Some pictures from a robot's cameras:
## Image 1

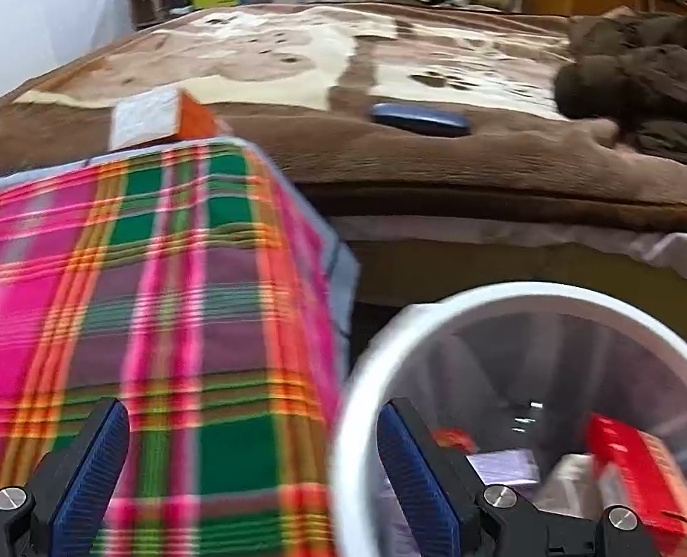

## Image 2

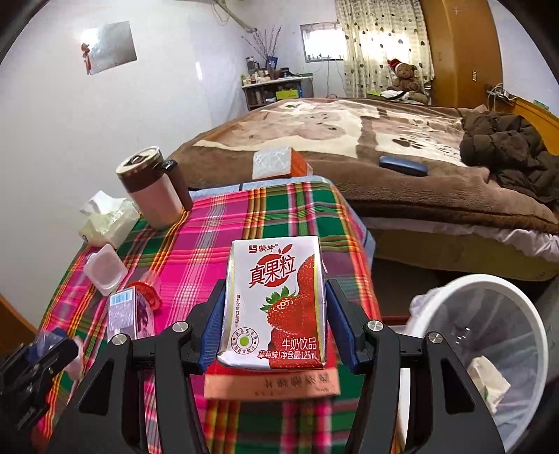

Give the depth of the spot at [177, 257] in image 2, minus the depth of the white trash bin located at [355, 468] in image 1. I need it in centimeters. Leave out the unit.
11.2
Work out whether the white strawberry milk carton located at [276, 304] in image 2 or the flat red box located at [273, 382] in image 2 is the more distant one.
flat red box
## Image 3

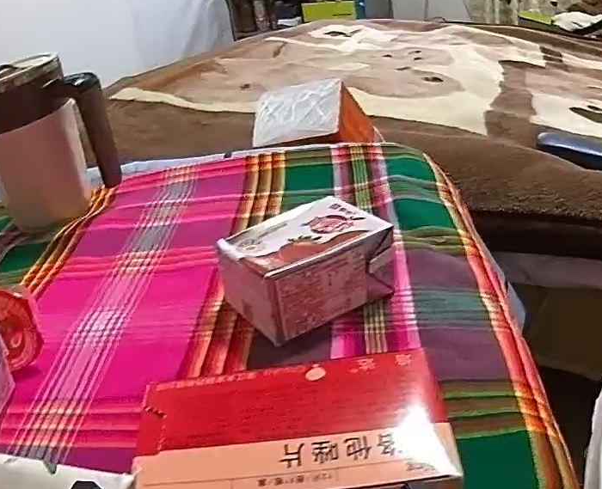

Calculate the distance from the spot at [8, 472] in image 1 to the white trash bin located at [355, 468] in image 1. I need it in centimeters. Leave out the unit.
16.2
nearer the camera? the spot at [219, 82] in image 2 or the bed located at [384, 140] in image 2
bed located at [384, 140] in image 2
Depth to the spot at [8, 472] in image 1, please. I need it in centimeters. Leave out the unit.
16.0
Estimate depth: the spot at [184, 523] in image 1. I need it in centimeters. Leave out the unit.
15.6
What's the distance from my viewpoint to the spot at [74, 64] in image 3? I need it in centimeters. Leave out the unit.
162.3
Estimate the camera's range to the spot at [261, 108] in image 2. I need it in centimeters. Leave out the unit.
128.0
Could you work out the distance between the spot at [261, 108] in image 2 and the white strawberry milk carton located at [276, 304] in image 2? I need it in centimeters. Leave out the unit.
146.8
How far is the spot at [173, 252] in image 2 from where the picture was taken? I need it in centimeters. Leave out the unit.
29.8
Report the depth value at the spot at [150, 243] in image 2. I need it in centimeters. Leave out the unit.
32.6
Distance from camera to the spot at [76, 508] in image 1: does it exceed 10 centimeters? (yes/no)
No.
